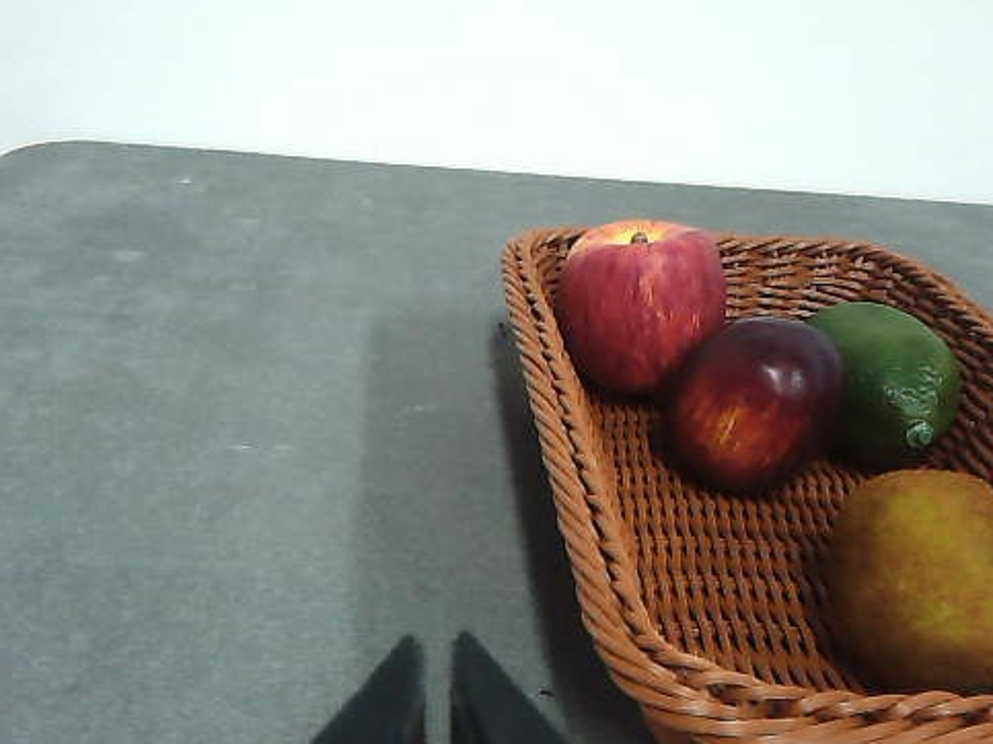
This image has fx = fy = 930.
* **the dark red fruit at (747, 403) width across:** 0.058m
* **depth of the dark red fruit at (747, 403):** 0.322m
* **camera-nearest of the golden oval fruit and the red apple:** the golden oval fruit
